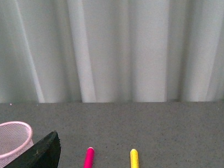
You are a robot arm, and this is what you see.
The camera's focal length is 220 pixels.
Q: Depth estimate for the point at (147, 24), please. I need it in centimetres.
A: 54.8 cm
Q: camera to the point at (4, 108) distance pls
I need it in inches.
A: 25.7 in
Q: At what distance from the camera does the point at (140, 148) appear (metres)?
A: 0.471 m
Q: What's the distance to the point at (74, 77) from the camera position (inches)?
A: 26.0 in
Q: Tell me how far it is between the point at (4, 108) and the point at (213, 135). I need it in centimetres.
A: 57.5 cm
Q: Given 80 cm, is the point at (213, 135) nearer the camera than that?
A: yes
